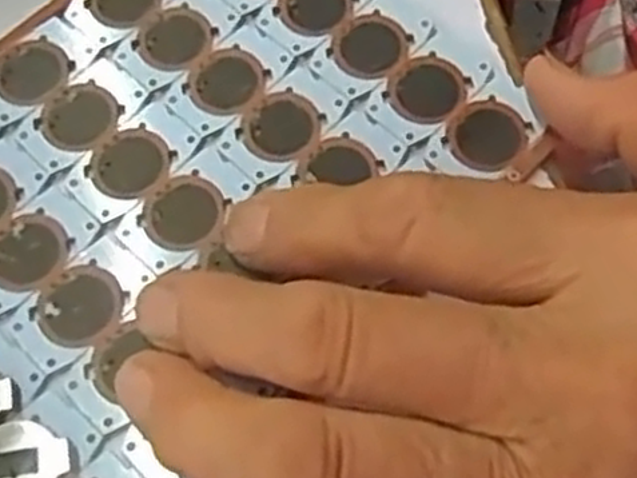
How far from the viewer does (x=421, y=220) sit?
0.17m

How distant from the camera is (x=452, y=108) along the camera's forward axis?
0.23m

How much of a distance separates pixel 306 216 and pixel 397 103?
0.05m

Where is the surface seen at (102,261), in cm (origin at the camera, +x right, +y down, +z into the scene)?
(-4.7, 0.5, 21.3)

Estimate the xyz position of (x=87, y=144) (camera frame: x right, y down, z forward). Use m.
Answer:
(-0.053, -0.022, 0.225)

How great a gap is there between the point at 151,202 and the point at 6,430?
5.7cm

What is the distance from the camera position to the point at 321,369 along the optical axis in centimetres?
15.9

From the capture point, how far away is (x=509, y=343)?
0.502ft

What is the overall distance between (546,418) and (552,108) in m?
0.09

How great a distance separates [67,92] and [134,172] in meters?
0.03

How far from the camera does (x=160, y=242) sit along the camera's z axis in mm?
214

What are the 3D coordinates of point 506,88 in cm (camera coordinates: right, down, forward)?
(4.4, -3.5, 22.6)

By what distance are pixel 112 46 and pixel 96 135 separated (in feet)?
0.08

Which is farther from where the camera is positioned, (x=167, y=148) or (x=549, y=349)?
(x=167, y=148)

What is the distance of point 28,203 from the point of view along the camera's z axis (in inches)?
8.63

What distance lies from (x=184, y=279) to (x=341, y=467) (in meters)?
0.06

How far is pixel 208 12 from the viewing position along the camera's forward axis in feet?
0.79

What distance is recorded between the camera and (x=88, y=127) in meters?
0.23

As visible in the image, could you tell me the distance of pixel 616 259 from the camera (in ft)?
0.49
